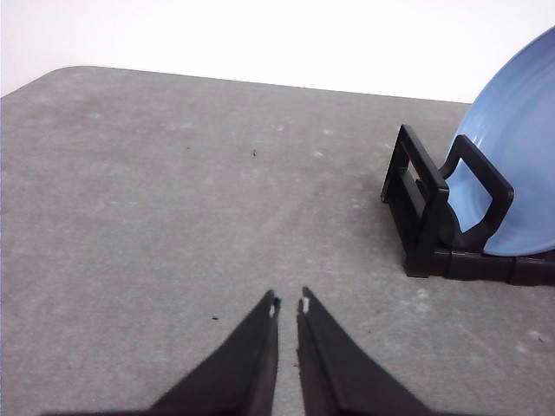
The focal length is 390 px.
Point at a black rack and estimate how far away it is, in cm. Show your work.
Location: (438, 249)
Opposite edges: (465, 279), (475, 146)
Span in pixels = √((475 - 465)² + (279 - 146)²) = 133 px
Physical span ≈ 11.3 cm
Depth = focal length · physical span / span in pixels = 390 · 11.3 / 133 = 33.1 cm
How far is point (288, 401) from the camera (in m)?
0.21
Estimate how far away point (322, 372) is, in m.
0.08
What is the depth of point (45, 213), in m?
0.34
